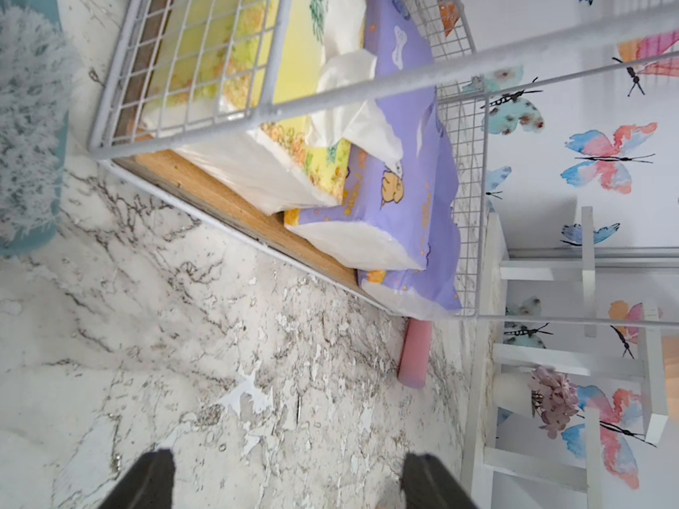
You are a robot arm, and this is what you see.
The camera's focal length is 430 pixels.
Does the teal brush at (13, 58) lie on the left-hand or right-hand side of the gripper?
left
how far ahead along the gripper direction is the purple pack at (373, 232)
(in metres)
0.135
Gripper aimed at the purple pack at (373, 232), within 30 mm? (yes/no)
no
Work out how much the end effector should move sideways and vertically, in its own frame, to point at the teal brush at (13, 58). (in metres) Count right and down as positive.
[-0.082, -0.072]
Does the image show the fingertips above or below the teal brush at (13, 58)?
below
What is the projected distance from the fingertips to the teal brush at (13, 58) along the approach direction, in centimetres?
7.5
